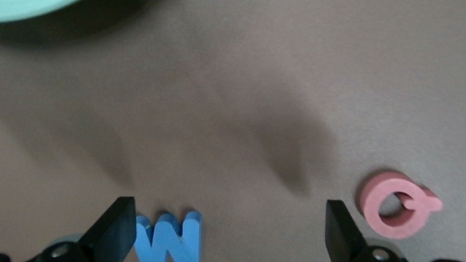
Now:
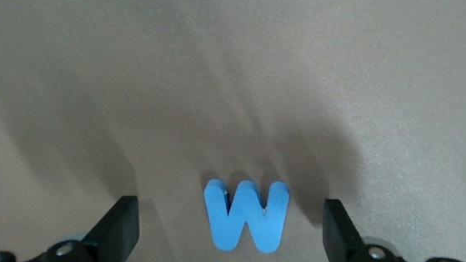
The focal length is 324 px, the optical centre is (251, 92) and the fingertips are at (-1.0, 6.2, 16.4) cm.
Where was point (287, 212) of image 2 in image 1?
[200, 236]
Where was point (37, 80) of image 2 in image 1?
out of view
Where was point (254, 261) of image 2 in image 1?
out of view
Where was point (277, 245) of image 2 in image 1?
out of view
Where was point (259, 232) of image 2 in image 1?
[179, 257]
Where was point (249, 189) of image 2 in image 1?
[166, 222]
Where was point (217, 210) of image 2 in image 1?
[142, 243]
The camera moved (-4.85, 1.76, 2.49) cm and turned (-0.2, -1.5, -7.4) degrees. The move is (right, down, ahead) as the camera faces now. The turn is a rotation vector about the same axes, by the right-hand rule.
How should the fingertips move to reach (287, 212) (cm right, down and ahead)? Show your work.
Same point in image 1: (200, 236)
Lens distortion: small
Corrected for the turn = (200, 236) rotated by (0.2, 1.5, 7.4) degrees = (191, 227)
Shift in x = 191 - 287 = -96 px
Pixels from centre = 191 - 251 = -60 px
Depth = (focal length * move right - pixels from centre * move ahead) / shift = (324 * (-4.85) - (-60) * 2.49) / (-96) = (-1571.4 - (-149.4)) / (-96) = -1422 / (-96) = 14.8 cm
Right of the camera = (x - centre x) * depth / focal length = (287 - 251) * 14.8 / 324 = 1.6 cm
Down from the camera = (y - centre y) * depth / focal length = (212 - 92) * 14.8 / 324 = 5.5 cm
Offset = (right, down, depth) - fingertips = (1.6, 5.5, 14.8) - (-1.0, 6.2, 16.4) = (2.6, -0.7, -1.6) cm
If I closed now, would that point be between the fingertips? maybe
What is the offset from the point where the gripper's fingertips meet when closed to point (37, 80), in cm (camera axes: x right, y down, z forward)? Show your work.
Same point in image 1: out of view, so can't triangulate
Depth ≈ 15.5 cm
Right of the camera ≈ -10.4 cm
Down from the camera ≈ -0.6 cm
Offset = (right, down, depth) - fingertips = (-10.4, -0.6, 15.5) - (-1.0, 6.2, 16.4) = (-9.4, -6.8, -0.9) cm
If I closed now, would that point be between the fingertips? no
